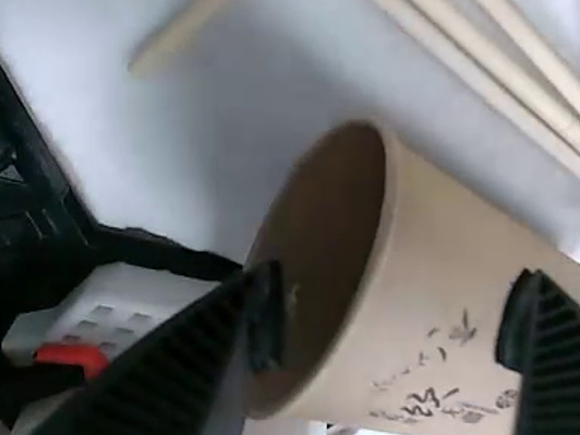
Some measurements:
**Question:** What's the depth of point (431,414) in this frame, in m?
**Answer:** Point (431,414) sits about 0.147 m away.

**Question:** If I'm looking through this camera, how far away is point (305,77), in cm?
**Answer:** Somewhere near 17.2 cm.

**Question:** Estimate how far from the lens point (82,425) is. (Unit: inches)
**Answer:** 3.7 in.

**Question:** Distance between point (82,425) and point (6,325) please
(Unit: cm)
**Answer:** I get 15.2 cm.

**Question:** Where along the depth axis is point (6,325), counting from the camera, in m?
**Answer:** Roughly 0.230 m.

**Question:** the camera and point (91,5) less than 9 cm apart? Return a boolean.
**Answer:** false

